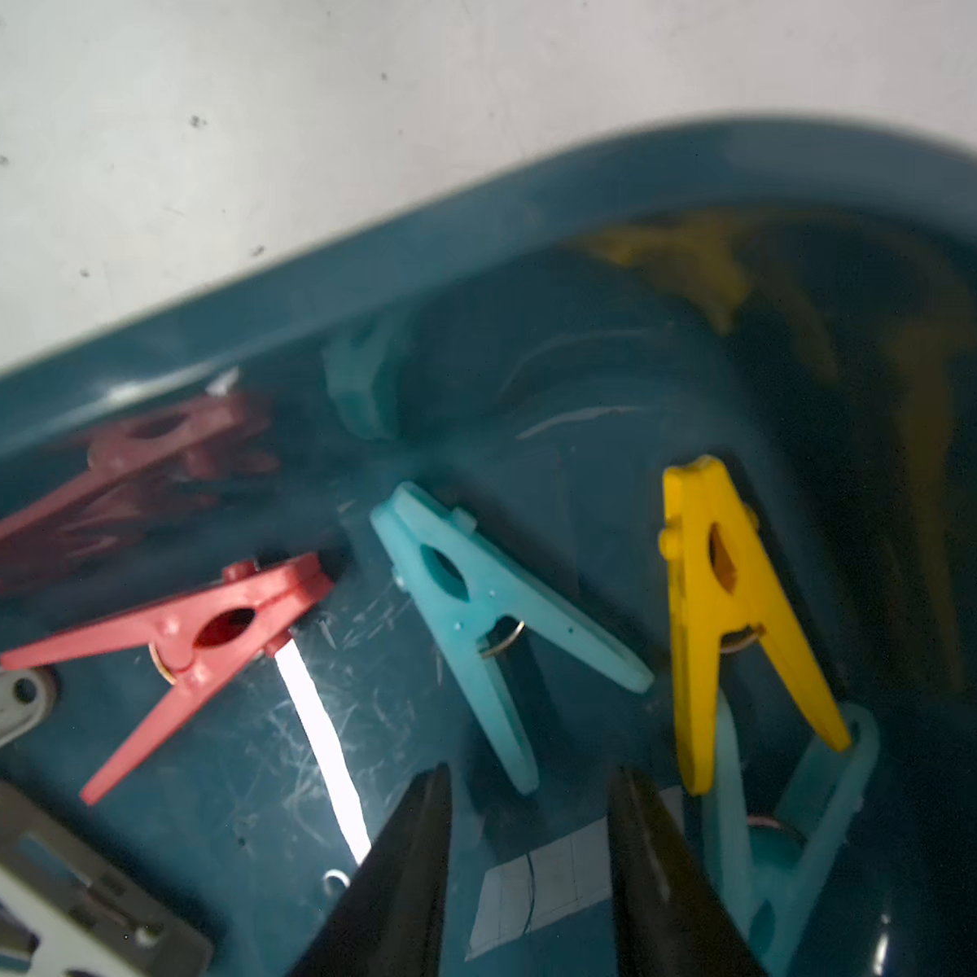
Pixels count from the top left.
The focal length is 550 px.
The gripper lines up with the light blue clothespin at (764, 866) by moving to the right.
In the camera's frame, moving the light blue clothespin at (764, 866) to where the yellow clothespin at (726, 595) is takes 1 centimeter to the left, 5 centimeters up and 0 centimeters back.
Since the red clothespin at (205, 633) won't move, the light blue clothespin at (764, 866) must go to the left in the image to meet it.
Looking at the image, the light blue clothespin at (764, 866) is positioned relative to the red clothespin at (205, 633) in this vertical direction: down.
